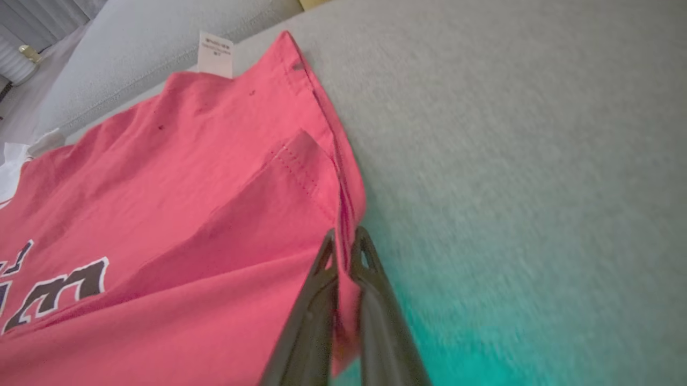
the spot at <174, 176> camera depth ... 0.181 m
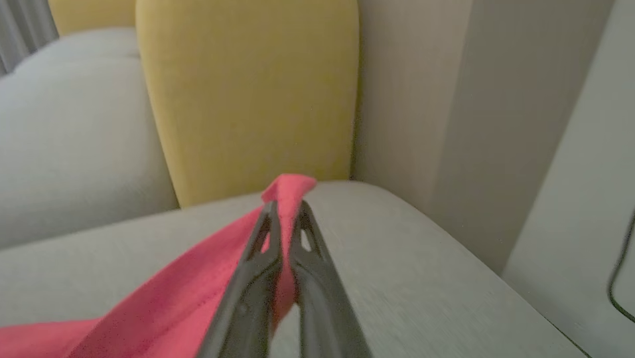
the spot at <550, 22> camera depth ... 0.400 m
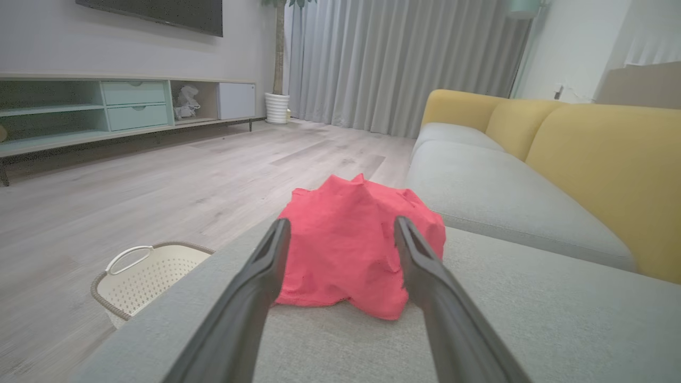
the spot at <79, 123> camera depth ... 1.544 m
